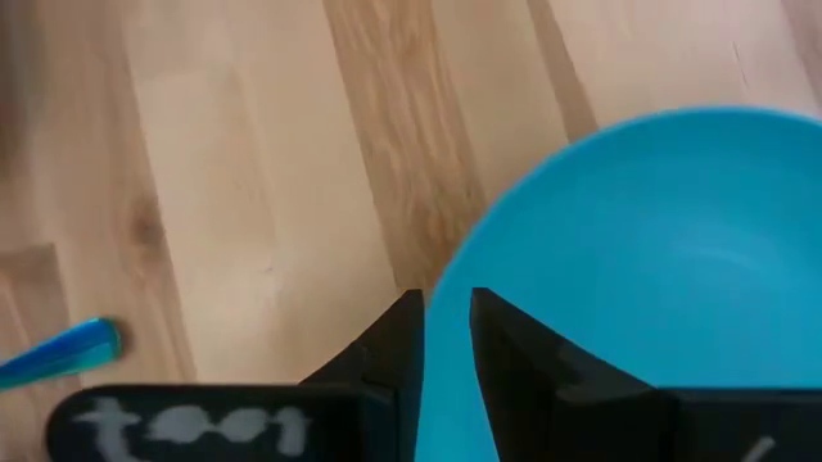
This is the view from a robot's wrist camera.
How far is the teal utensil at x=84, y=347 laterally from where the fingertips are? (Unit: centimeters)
14.2 centimeters to the left
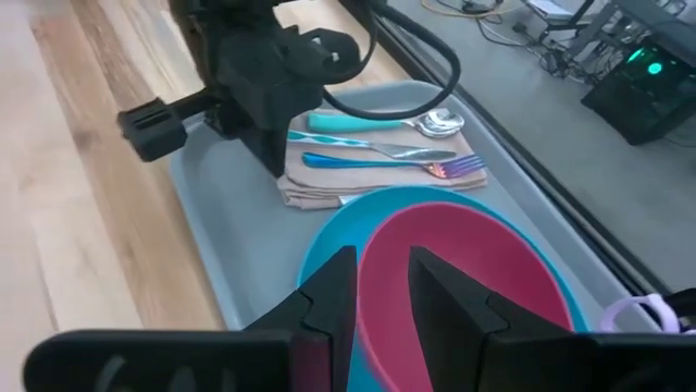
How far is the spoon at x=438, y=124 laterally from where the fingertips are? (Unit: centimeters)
9.7 centimeters to the right
